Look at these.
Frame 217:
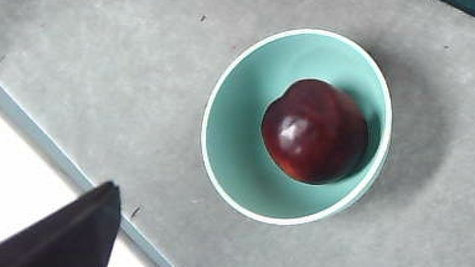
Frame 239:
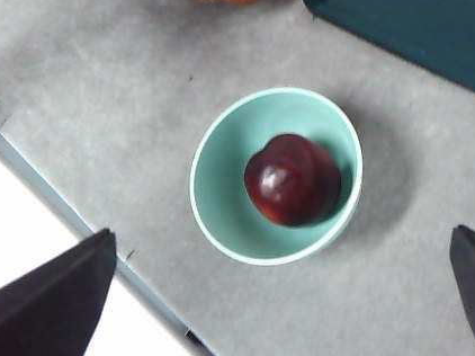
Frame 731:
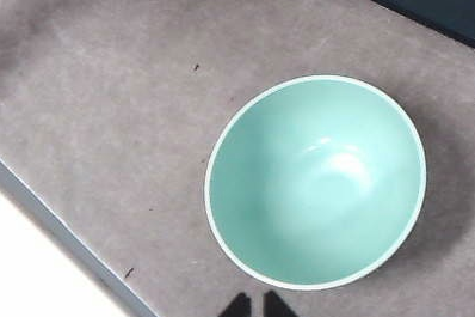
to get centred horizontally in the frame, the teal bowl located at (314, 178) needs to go left.
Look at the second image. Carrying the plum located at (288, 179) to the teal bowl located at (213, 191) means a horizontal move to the left in the frame.
